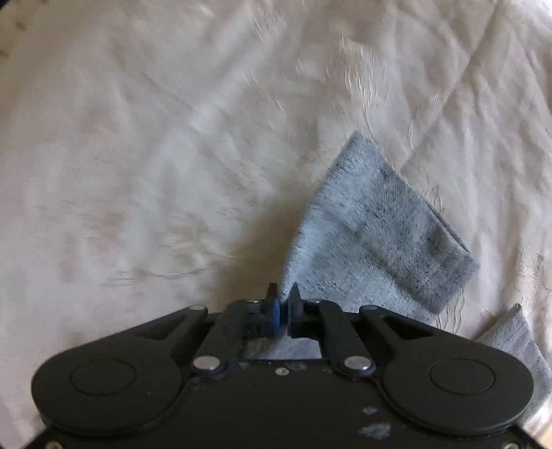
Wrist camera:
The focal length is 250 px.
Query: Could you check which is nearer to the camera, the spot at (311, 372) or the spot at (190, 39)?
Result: the spot at (311, 372)
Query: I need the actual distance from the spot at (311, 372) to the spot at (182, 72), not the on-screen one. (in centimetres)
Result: 25.3 cm
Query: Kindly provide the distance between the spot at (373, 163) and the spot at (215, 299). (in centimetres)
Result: 13.6 cm
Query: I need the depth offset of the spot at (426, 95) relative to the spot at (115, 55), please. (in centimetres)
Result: -7.9 cm
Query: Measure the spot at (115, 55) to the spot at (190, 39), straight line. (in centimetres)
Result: 12.8 cm
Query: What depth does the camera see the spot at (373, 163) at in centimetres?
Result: 13.4 cm
